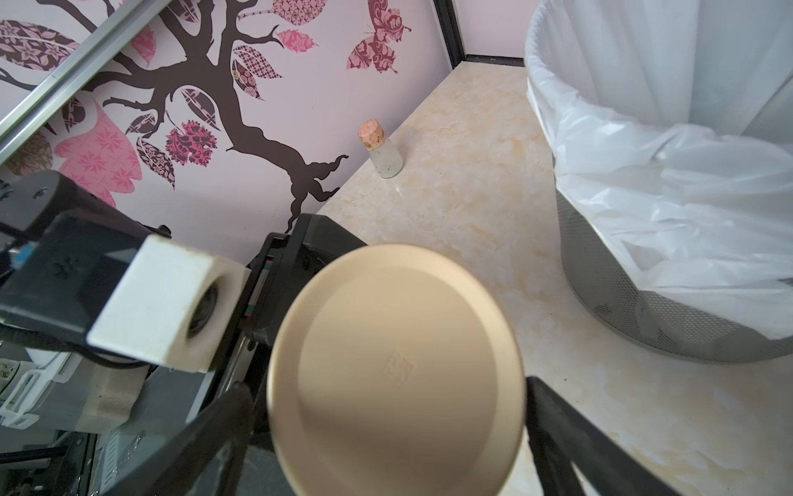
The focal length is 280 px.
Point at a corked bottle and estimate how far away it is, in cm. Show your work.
Pixel: (383, 150)
Opposite edges: (367, 121), (394, 175)
Span in pixels = √((394 − 367)² + (175 − 121)²) = 60 px
Real span ≈ 12.1 cm
Depth = focal length × real span ÷ span in pixels = 280 × 12.1 ÷ 60 = 56.5 cm
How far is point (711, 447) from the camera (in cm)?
24.5
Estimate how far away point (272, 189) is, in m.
0.673
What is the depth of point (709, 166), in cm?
9.9
